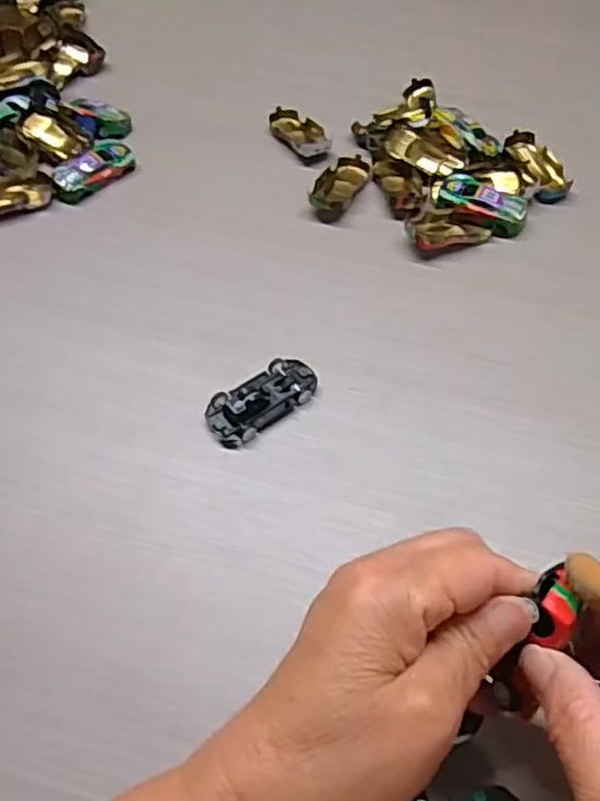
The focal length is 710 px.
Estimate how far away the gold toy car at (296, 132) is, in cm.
56.2
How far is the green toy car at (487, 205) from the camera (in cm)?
49.9
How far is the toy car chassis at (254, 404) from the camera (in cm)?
39.9
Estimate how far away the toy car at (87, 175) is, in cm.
52.5
